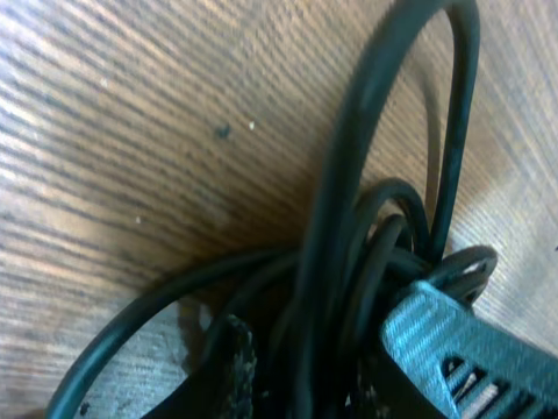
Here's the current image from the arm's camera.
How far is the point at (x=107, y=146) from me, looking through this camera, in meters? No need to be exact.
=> 0.08
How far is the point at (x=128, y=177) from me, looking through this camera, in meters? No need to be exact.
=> 0.08
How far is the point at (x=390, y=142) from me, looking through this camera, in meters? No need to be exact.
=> 0.11
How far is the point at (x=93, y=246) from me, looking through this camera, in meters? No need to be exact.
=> 0.08
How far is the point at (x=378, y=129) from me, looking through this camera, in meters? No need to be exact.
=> 0.11
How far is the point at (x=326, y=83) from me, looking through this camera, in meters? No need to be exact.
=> 0.09
